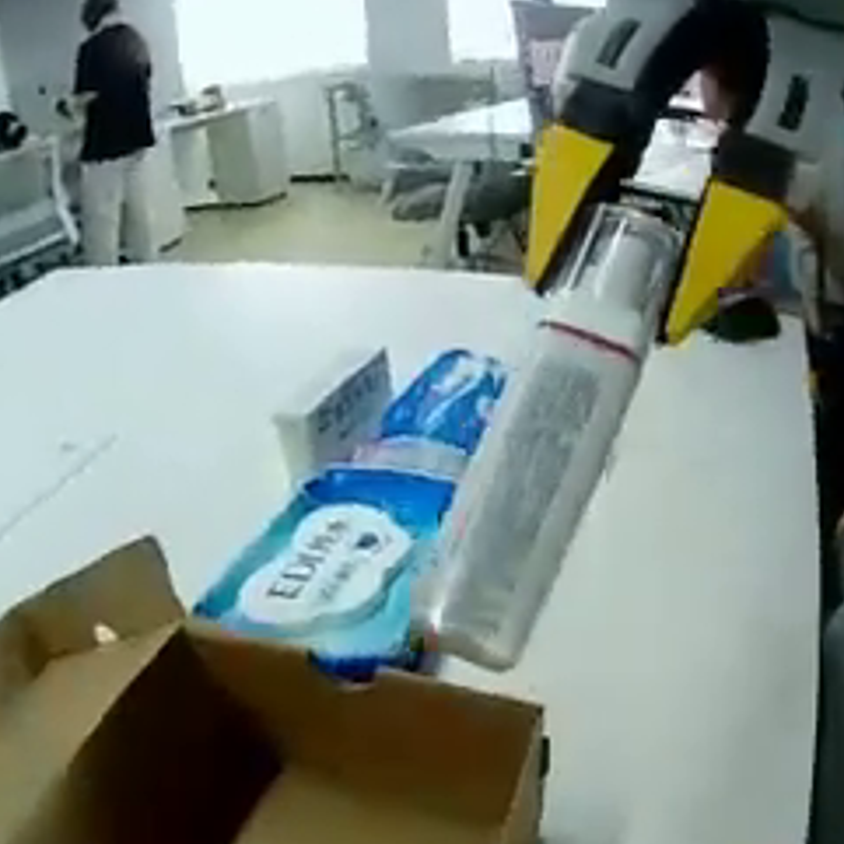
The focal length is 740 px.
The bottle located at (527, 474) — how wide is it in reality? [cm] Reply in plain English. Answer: The width across the bottle located at (527, 474) works out to 2.8 centimetres.
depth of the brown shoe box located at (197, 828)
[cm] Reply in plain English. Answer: From the lens, the brown shoe box located at (197, 828) is about 29.4 centimetres away.
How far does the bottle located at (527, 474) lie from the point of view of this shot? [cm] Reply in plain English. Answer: The depth of the bottle located at (527, 474) is 16.8 centimetres.
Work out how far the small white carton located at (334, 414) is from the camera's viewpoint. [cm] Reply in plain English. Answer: Along the camera's viewing axis, the small white carton located at (334, 414) is 50.7 centimetres out.
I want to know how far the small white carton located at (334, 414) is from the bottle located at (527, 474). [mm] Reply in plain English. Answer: The direct distance between the small white carton located at (334, 414) and the bottle located at (527, 474) works out to 363 millimetres.
